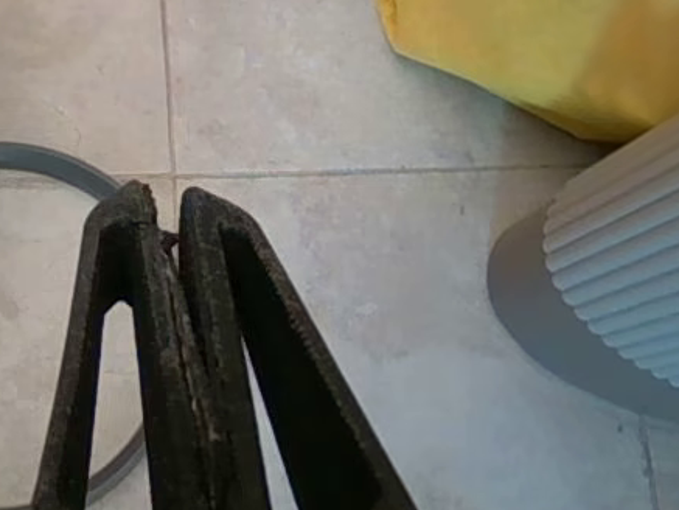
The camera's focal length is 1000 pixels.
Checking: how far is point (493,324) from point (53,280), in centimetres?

30.0 cm

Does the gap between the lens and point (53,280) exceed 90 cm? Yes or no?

no

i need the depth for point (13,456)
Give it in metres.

0.620 m

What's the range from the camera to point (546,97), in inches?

26.4 in

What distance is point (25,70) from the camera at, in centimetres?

67.9 cm

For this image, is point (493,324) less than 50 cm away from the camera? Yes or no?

no

